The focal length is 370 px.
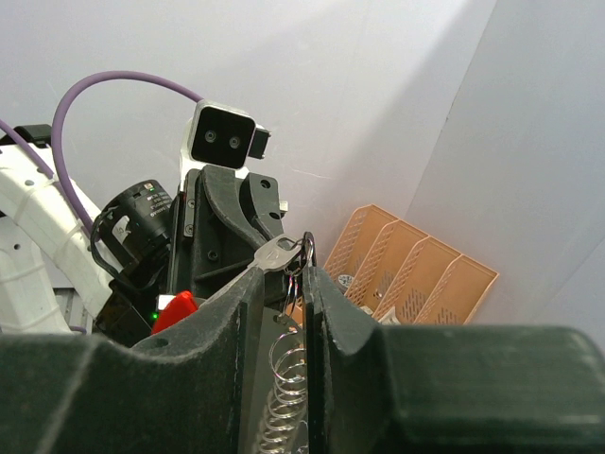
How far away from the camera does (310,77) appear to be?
2.369ft

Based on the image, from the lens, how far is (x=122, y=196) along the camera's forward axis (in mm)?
295

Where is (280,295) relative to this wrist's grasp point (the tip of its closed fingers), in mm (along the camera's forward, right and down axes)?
(14, -2, 12)

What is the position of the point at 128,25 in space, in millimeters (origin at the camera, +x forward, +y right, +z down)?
(572, -272, -319)

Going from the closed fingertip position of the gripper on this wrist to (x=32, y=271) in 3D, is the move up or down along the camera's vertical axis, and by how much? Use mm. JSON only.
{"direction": "down", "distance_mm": 31}

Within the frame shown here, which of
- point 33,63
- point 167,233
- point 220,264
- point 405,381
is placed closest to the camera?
point 405,381

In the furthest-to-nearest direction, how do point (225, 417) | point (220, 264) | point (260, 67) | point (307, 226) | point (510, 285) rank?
point (307, 226) > point (510, 285) > point (260, 67) > point (220, 264) > point (225, 417)

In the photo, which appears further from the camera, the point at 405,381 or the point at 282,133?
the point at 282,133

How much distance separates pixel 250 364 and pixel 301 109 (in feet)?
2.29

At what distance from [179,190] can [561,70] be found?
755 millimetres

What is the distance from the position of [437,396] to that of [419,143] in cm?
94.5

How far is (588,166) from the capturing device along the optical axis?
25.30 inches

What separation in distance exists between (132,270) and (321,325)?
10.08 inches

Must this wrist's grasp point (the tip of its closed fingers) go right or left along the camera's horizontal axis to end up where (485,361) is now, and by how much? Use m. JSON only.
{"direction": "right", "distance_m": 0.024}

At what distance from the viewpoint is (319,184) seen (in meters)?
0.86

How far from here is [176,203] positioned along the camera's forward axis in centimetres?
25.2

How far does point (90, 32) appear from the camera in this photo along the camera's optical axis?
559 millimetres

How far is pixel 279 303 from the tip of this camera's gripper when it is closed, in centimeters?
2.4

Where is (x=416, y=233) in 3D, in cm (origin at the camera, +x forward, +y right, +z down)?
(84.6, 25.7, 0.6)

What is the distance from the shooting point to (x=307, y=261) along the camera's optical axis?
6.31 inches

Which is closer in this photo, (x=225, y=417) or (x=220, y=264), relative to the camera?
(x=225, y=417)

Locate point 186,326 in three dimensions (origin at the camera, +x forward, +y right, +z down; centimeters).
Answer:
(8.3, -2.6, 2.2)

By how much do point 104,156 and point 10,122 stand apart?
5.42 inches

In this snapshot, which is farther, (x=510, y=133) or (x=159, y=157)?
(x=510, y=133)

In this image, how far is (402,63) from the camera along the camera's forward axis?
780 mm

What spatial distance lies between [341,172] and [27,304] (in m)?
0.64

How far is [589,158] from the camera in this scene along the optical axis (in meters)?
0.64
